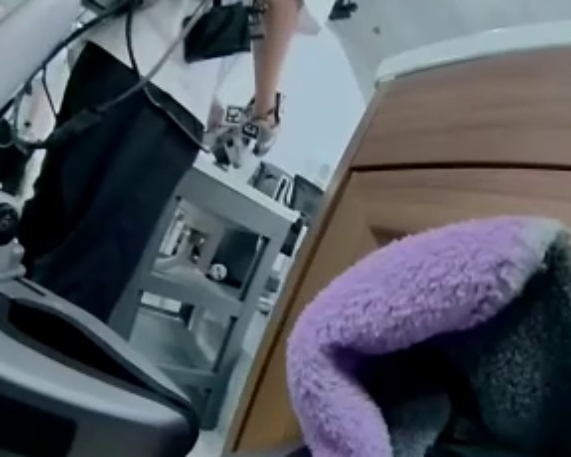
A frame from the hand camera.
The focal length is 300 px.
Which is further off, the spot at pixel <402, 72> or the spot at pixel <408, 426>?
spot at pixel <402, 72>

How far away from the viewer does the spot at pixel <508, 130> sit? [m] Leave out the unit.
0.099

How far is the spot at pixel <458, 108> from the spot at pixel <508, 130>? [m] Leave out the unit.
0.034

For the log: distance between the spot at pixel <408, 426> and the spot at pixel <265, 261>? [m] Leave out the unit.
0.902

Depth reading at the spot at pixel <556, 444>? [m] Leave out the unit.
0.045

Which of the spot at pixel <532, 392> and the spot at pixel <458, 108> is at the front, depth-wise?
spot at pixel <532, 392>

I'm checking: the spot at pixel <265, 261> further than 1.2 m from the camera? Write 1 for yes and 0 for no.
0

